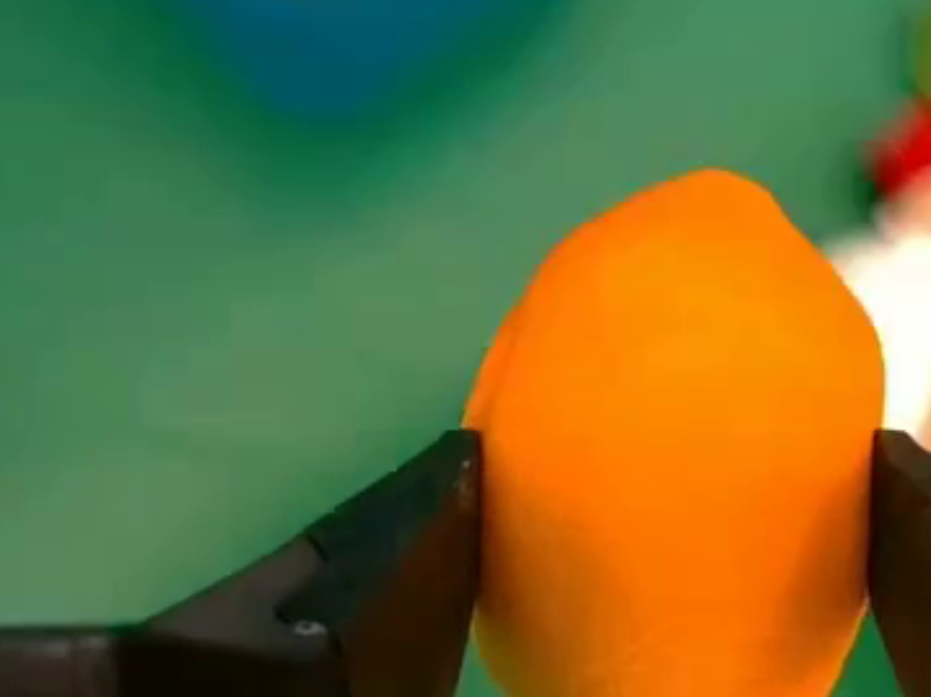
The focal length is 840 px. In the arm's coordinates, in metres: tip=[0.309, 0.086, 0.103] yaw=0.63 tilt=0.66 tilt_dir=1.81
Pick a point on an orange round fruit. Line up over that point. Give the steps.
Orange round fruit: at (672, 467)
Where the gripper would land: (647, 470)
Gap right in the picture ≈ -0.005 m, ignoring height (the point only appears right of the landing spot because of the viewpoint)
Gap up in the picture ≈ -0.001 m
Picture right, in the arm's axes = (cos(yaw), sin(yaw)) = (cos(0.63), sin(0.63)) = (0.808, 0.589)
Picture up, in the arm's axes = (-sin(yaw), cos(yaw)) = (-0.589, 0.808)
Move = gap right * picture right + gap up * picture up = -0.005 * (0.808, 0.589) + (-0.001) * (-0.589, 0.808) = (-0.003, -0.004) m
New position = tip + move = (0.309, 0.086) + (-0.003, -0.004) = (0.306, 0.082) m
Length of the move = sqrt((-0.003)^2 + (-0.004)^2) = 0.005 m
Lined up before moving (within 0.02 m)? 0.005 < 0.02, so yes
